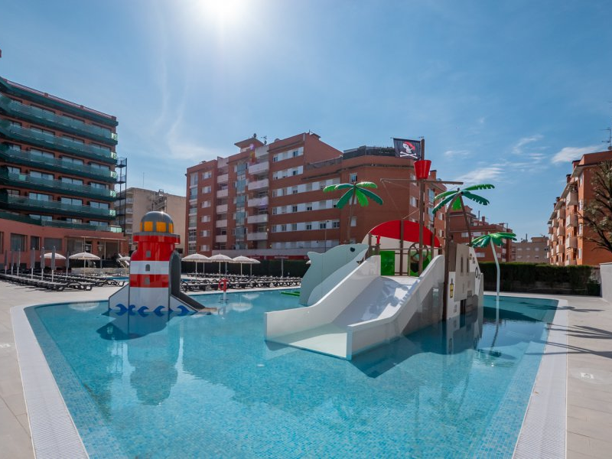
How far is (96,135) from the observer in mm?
50804

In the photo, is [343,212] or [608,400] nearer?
[608,400]

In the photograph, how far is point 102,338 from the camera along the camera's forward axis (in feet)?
32.3

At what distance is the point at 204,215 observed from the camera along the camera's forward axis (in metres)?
65.0

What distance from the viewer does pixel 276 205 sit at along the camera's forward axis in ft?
178

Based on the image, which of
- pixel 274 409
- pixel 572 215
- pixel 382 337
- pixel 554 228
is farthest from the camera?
pixel 554 228

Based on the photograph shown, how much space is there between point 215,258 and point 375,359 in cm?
2056

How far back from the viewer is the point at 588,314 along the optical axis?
17633 millimetres

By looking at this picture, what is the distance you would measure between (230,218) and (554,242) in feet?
193

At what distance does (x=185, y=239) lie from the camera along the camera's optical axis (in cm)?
6856

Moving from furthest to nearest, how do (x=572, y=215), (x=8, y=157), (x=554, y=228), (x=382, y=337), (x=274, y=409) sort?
(x=554, y=228), (x=572, y=215), (x=8, y=157), (x=382, y=337), (x=274, y=409)

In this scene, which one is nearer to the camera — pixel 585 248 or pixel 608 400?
pixel 608 400

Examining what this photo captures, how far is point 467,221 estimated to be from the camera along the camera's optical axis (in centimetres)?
1737

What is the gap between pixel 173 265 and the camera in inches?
606

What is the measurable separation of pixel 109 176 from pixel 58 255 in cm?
2680

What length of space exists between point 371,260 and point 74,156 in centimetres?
5086

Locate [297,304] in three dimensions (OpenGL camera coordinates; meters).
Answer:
(-0.53, -4.08, -19.04)

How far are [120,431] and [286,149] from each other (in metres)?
51.8

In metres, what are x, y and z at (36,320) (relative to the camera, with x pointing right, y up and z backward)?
(-9.34, -3.16, -11.29)

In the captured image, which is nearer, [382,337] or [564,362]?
[564,362]

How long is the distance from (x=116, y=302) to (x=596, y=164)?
46631 millimetres

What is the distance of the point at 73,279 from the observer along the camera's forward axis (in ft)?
81.3

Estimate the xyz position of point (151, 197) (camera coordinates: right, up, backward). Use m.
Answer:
(-35.19, 7.23, -76.40)
